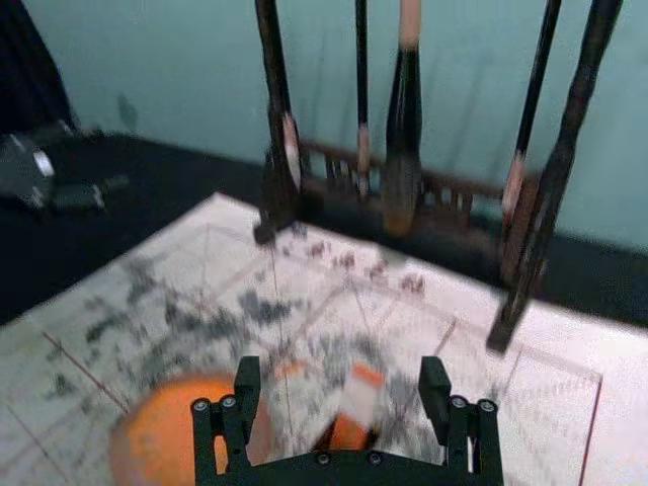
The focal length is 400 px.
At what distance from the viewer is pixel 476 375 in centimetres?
27.7

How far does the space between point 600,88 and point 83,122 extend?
0.920 m

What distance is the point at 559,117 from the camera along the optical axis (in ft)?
1.150

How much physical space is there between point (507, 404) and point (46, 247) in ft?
1.646

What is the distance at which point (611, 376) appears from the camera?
0.265 m

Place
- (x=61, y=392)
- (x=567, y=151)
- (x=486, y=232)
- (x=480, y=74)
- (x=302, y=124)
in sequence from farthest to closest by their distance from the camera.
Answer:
(x=302, y=124) → (x=486, y=232) → (x=480, y=74) → (x=61, y=392) → (x=567, y=151)

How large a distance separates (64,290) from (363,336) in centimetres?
30.5

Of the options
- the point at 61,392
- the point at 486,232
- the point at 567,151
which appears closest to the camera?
the point at 567,151

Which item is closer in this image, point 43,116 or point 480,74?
point 480,74

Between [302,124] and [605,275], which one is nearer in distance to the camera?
[605,275]

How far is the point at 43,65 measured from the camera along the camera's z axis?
78.7cm

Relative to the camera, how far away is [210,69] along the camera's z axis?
56.3 centimetres

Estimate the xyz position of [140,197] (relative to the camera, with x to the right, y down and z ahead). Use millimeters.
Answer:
(-249, -62, 547)

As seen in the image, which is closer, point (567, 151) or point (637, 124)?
point (567, 151)

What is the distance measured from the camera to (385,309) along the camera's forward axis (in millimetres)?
334

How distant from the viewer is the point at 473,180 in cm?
29.2

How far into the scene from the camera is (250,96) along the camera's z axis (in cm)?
54.7

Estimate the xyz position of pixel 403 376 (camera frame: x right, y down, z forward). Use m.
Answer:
(0.058, 0.094, 0.282)

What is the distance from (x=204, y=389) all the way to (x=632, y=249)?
15.42 inches

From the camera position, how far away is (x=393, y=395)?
27.1 cm

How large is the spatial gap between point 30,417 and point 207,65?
0.473 meters

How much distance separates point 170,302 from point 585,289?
364 millimetres

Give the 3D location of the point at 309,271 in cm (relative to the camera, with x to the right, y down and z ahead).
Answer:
(-1.2, 2.8, 38.5)
